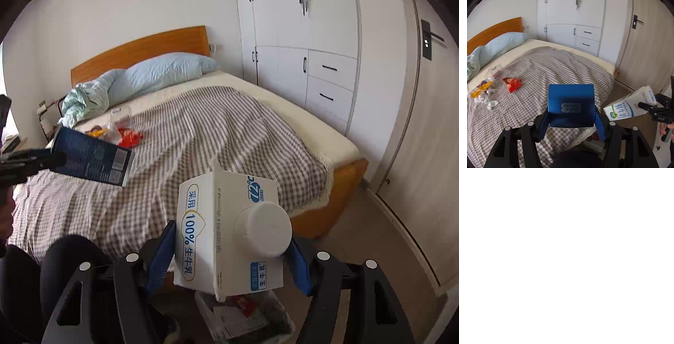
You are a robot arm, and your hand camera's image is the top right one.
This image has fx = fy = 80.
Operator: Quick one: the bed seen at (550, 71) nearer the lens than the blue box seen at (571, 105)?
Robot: no
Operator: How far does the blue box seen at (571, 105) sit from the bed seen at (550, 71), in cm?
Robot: 43.8 cm
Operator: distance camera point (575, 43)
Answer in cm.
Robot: 130.2 cm
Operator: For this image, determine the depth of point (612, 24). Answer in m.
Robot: 0.752 m
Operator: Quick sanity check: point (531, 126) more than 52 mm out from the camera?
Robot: yes
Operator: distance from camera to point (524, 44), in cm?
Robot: 107.5 cm
